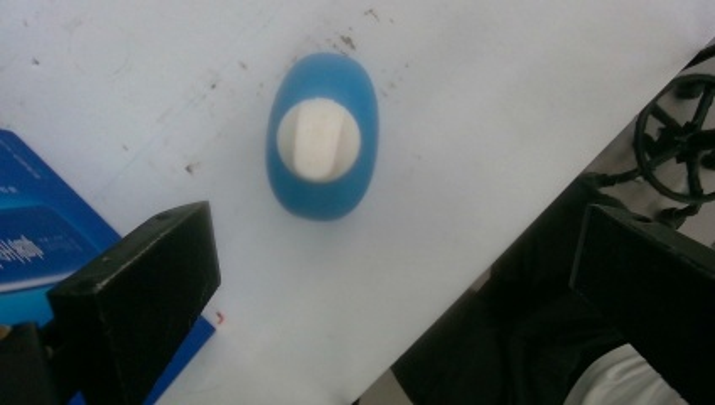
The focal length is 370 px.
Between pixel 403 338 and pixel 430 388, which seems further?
pixel 430 388

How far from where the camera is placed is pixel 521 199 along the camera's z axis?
13.62 inches

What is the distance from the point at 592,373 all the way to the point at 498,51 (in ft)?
1.246

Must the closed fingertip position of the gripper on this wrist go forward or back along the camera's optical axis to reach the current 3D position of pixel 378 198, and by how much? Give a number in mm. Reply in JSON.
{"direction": "forward", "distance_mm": 222}

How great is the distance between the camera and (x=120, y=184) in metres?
0.319

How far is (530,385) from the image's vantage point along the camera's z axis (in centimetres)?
44.7

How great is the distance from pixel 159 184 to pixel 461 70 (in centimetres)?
29.1

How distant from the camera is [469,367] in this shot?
0.463m

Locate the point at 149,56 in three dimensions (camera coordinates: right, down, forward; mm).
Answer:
(-182, -127, 316)

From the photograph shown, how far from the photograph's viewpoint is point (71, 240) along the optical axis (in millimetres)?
263

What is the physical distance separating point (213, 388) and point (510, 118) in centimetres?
37.2

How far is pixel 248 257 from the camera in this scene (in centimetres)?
33.0

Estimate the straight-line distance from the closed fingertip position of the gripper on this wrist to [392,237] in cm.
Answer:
22.8

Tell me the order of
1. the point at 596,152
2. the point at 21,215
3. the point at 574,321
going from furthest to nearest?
the point at 574,321, the point at 596,152, the point at 21,215

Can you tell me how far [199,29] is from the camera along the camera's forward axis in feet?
1.044

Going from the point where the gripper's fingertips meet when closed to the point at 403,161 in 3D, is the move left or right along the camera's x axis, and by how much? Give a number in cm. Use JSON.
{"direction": "right", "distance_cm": 3.3}

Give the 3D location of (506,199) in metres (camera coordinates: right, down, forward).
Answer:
(0.141, -0.003, 0.345)

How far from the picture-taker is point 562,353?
0.447 meters

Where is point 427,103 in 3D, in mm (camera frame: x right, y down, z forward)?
(64, -91, 335)

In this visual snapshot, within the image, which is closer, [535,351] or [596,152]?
[596,152]

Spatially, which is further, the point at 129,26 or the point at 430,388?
the point at 430,388

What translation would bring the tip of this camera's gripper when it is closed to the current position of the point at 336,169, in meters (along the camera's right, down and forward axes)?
(-0.018, -0.020, 0.026)

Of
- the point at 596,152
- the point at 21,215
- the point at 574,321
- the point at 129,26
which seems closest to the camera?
the point at 21,215

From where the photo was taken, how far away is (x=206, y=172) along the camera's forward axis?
32.4 centimetres

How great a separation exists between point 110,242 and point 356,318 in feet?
0.723

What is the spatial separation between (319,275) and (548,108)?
0.266 metres

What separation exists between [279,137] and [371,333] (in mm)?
251
